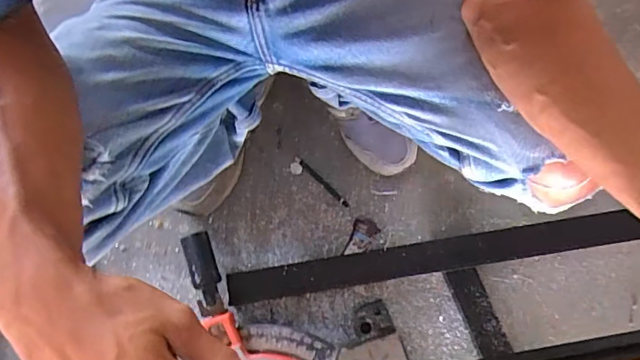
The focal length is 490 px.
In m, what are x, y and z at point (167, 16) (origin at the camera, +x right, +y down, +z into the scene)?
(-0.151, -0.162, 0.486)

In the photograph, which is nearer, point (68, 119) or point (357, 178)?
point (68, 119)

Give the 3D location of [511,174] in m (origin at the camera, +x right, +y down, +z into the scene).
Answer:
(0.169, -0.005, 0.435)

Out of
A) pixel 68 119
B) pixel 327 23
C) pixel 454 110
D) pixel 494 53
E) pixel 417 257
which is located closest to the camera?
pixel 68 119

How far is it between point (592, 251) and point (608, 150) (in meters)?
0.45

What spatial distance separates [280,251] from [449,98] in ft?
1.20

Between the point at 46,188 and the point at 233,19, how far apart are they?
0.889 ft

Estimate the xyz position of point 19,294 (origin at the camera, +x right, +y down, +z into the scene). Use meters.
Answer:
(-0.162, 0.062, 0.266)

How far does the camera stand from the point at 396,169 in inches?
27.91

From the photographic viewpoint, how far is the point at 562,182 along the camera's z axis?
40.7 cm

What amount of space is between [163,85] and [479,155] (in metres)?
0.29

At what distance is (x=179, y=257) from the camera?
714mm

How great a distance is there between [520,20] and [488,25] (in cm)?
2.5

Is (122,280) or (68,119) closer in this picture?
(122,280)

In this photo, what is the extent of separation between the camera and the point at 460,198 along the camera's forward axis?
738 mm

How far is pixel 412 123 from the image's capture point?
47.7 cm

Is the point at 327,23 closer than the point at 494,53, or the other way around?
the point at 494,53

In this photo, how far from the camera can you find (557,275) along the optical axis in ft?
2.34

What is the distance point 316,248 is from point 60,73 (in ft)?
1.44

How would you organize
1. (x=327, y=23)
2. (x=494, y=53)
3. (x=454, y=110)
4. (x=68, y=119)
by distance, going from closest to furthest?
(x=68, y=119), (x=494, y=53), (x=454, y=110), (x=327, y=23)

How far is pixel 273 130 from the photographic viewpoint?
0.75m

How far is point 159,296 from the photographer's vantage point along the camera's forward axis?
0.28 metres

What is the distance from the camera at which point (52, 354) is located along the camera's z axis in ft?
0.86
